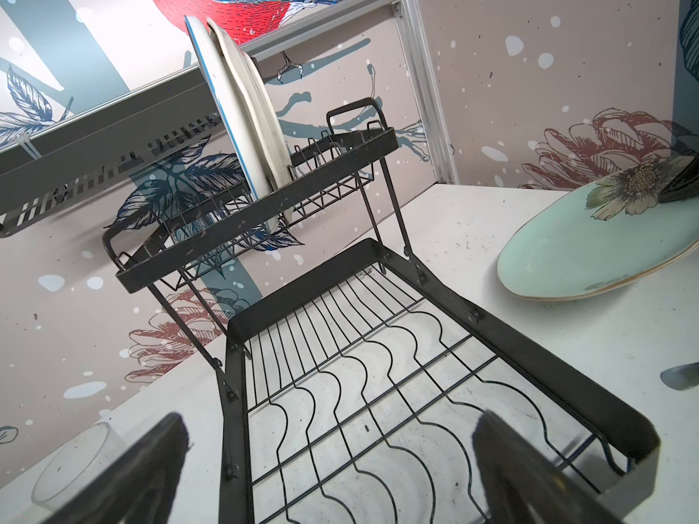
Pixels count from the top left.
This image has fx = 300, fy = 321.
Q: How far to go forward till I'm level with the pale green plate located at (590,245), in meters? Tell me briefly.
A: 0.235 m along the approach axis.
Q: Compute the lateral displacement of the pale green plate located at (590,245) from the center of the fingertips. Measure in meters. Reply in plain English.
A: Roughly 0.299 m right for the pale green plate located at (590,245).
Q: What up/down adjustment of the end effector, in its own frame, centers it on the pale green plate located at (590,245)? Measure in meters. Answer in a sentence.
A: For the arm to point straight at the pale green plate located at (590,245), its up/down shift in the gripper frame is 0.050 m down.
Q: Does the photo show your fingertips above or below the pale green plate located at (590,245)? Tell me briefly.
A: In the photo, the fingertips are below the pale green plate located at (590,245).
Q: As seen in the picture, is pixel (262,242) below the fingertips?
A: No.
